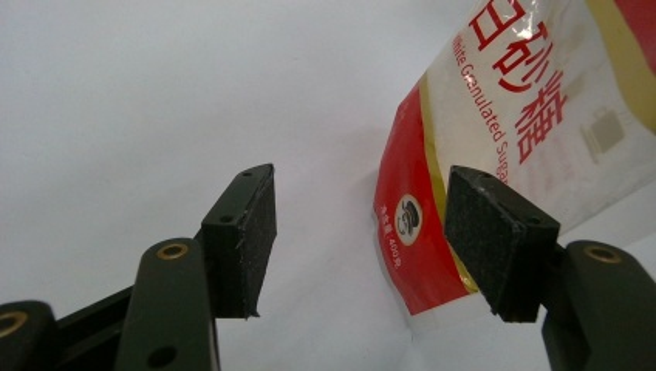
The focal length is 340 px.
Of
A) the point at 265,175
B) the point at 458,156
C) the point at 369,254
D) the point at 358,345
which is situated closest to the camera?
the point at 265,175

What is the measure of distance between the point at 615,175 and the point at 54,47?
0.271 metres

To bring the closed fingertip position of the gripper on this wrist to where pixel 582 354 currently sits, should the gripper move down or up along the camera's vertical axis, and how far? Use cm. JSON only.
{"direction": "down", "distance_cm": 2.7}

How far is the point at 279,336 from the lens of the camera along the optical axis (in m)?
0.150

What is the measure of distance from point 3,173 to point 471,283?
210 millimetres

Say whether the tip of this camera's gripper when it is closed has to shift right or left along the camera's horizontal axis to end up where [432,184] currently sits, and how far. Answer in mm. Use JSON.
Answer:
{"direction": "right", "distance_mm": 33}

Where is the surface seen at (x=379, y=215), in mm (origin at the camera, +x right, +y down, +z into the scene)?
(27, 16, 178)

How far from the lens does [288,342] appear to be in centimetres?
15.0

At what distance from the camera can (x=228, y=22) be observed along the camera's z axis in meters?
0.246

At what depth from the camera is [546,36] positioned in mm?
107

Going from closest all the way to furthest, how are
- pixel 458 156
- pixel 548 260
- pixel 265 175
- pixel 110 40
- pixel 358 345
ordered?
pixel 548 260 < pixel 265 175 < pixel 458 156 < pixel 358 345 < pixel 110 40

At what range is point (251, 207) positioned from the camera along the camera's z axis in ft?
0.267

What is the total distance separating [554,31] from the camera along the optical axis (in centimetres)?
10.3

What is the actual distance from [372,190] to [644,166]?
0.457ft

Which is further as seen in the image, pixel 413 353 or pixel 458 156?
pixel 413 353

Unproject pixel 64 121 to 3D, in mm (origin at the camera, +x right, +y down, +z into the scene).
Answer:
(-140, -34, 177)

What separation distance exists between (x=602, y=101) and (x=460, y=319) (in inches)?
5.15

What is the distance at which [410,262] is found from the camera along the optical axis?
0.148 metres

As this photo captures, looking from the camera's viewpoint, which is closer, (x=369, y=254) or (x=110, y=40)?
(x=369, y=254)

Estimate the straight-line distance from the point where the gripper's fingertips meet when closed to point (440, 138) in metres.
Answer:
0.051

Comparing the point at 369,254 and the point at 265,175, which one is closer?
the point at 265,175

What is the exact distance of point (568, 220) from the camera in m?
0.069

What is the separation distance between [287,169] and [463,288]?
0.113 m

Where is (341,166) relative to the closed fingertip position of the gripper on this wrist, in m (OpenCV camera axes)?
(-0.002, -0.014, 0.092)

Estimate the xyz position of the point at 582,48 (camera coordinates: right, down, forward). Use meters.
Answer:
(0.067, -0.036, 0.087)

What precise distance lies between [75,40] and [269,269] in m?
0.187

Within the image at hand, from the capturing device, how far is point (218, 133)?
7.71 inches
